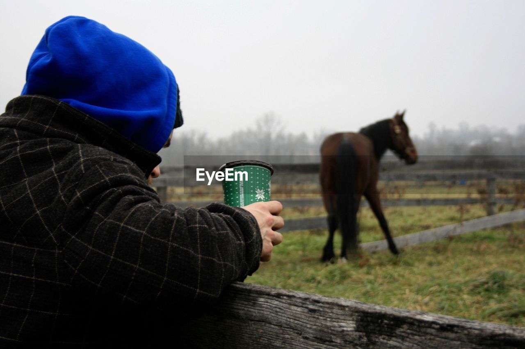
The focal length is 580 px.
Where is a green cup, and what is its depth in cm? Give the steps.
Pixel: (246, 182)
Opposite edges: (222, 190), (273, 172)
Span in pixels = √((273 - 222)² + (190 - 172)²) = 54 px
True span ≈ 9.6 cm
Distance = focal length · true span / span in pixels = 580 · 9.6 / 54 = 103.1 cm
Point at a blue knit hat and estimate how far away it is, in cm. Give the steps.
Pixel: (107, 79)
Opposite edges: (41, 41), (181, 123)
Span in pixels = √((181 - 41)² + (123 - 41)²) = 162 px
True span ≈ 27.0 cm
Distance = focal length · true span / span in pixels = 580 · 27.0 / 162 = 96.7 cm
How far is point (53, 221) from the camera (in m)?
0.896
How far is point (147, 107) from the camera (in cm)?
98.0
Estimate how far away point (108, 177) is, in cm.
90.0
